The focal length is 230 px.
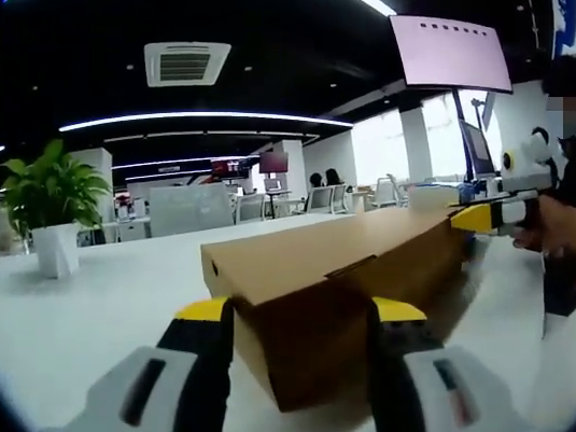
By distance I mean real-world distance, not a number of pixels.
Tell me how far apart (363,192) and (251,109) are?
110.75 inches

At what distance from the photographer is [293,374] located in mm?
105

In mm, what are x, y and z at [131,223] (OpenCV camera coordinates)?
(-2093, 133, 2518)

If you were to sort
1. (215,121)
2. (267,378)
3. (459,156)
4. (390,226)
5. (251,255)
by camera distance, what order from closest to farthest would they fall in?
(267,378) → (251,255) → (390,226) → (459,156) → (215,121)

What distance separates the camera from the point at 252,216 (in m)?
2.873

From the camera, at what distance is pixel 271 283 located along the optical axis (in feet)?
0.359

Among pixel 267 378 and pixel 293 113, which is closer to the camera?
pixel 267 378

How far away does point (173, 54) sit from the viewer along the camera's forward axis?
1.721 m

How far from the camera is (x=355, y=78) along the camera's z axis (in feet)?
11.061

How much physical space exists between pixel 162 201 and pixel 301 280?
1159 millimetres

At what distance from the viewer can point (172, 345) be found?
0.212 feet

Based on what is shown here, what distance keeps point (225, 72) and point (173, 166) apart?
351.5cm

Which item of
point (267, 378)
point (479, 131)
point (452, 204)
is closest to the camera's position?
point (267, 378)

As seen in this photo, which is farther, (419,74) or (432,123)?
(432,123)

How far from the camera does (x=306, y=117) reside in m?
4.761

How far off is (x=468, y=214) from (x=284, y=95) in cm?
432.4

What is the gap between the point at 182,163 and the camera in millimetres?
5490

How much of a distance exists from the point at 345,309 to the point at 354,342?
3.2 centimetres

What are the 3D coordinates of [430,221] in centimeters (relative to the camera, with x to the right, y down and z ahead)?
(13.8, 0.7, 19.1)

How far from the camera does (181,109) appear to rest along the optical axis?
11.458ft

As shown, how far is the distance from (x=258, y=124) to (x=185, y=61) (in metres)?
3.232

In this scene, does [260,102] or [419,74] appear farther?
[260,102]

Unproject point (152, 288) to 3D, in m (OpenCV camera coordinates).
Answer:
(-0.244, 0.133, 0.341)
